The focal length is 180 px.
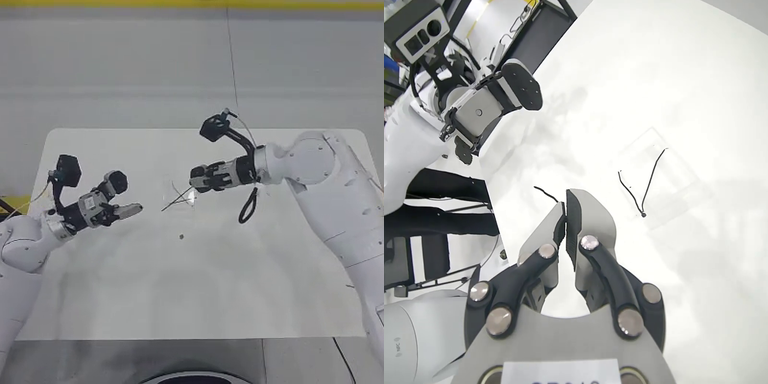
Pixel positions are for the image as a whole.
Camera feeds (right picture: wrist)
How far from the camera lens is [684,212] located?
23.8 centimetres

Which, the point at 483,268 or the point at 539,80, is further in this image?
the point at 483,268

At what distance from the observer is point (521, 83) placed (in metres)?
0.201

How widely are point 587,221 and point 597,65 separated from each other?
361 millimetres

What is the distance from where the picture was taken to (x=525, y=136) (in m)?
0.435

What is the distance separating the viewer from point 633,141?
0.286 metres

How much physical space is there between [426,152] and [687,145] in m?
0.463

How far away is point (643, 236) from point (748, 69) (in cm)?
26.4

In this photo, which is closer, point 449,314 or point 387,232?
point 449,314

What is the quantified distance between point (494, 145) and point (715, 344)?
0.595 m

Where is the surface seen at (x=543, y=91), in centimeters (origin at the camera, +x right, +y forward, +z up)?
(-8.0, 41.7, 23.9)

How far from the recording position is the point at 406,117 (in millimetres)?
297

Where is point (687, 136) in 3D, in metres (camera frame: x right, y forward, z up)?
(0.154, 0.244, 0.076)

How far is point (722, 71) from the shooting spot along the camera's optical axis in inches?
8.89

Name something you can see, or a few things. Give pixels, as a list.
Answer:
- faint clear rectangular sheet (672, 188)
- loose ties (650, 178)

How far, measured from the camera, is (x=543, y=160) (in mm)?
393

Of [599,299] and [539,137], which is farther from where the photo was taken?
[539,137]

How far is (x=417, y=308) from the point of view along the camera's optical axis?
1.314 feet
